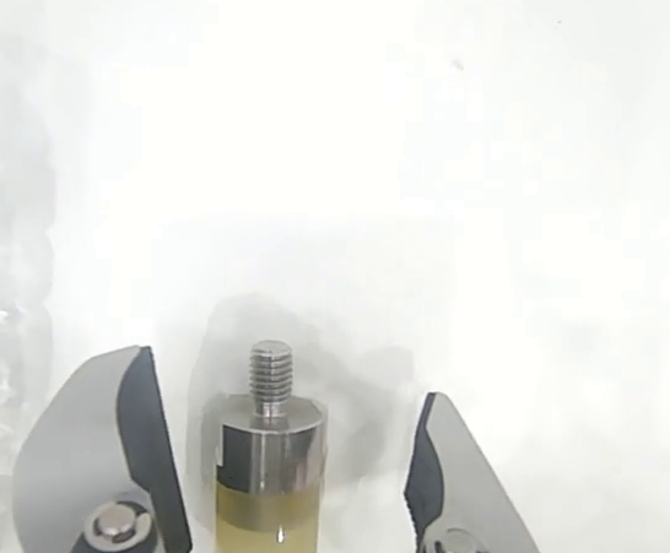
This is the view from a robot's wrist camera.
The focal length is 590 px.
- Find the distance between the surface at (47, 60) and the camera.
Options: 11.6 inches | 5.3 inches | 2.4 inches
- 5.3 inches
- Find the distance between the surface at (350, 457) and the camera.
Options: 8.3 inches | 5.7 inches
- 5.7 inches
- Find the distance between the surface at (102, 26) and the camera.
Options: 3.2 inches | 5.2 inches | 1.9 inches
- 5.2 inches
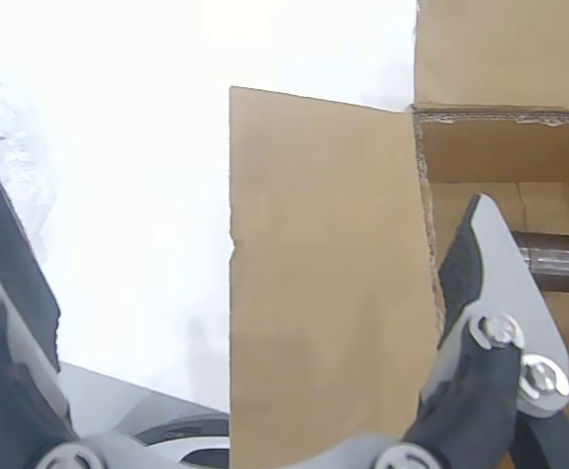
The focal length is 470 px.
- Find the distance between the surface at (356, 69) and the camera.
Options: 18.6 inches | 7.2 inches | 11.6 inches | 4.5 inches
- 18.6 inches
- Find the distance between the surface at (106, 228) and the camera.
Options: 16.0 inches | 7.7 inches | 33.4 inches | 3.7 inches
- 16.0 inches
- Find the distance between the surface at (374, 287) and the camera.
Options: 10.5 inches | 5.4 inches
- 10.5 inches
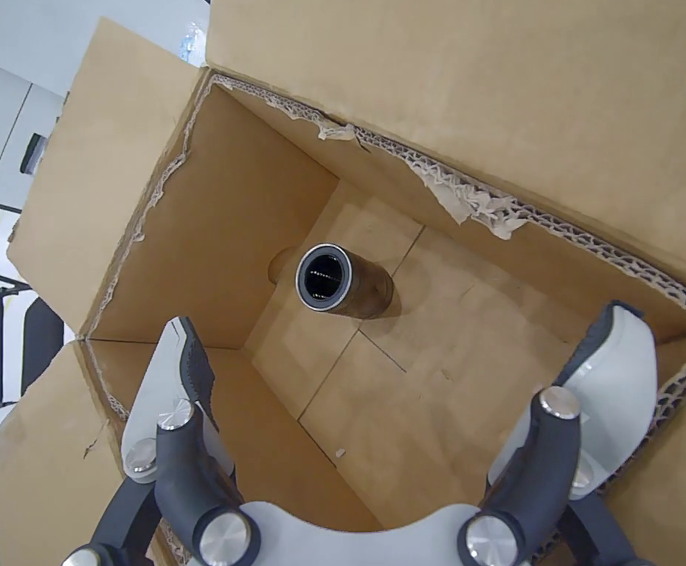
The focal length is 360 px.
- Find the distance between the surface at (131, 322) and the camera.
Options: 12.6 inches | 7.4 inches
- 12.6 inches
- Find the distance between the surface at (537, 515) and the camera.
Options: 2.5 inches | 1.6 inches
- 2.5 inches
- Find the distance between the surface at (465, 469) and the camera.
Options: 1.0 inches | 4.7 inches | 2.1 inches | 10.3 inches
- 10.3 inches
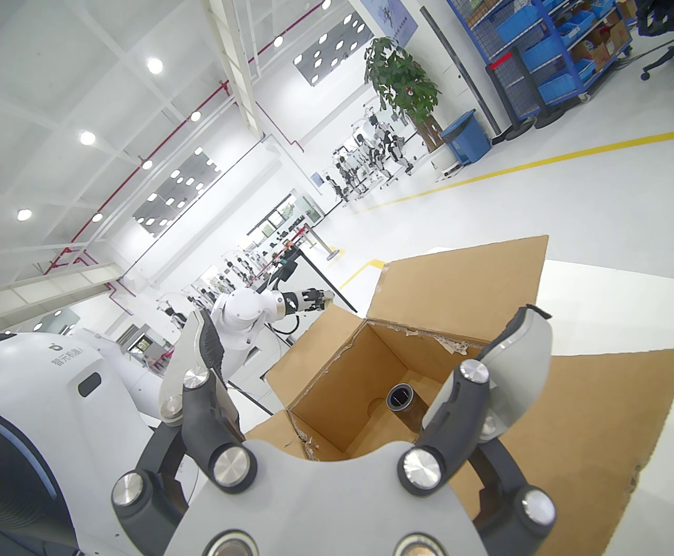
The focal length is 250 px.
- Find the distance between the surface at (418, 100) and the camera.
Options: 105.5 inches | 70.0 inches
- 105.5 inches
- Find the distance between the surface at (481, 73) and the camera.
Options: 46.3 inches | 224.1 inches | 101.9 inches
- 101.9 inches
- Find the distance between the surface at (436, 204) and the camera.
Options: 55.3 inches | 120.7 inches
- 120.7 inches
